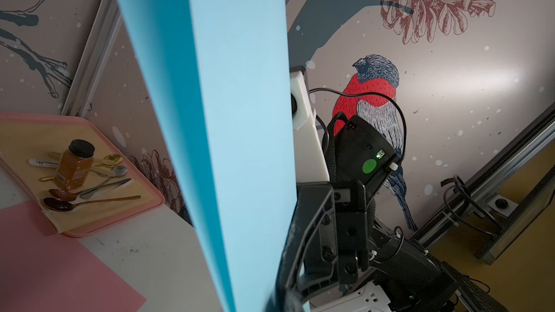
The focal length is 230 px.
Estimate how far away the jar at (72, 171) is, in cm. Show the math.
Actual span ~ 11.3 cm
Opposite edges: (65, 190), (84, 140)
Apparent span = sqrt((84 - 65)**2 + (190 - 140)**2) = 53 px
Depth = focal length * actual span / apparent span = 230 * 11.3 / 53 = 49.0 cm
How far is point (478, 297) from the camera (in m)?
0.511
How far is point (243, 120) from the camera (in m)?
0.061
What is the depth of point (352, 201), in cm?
17.0
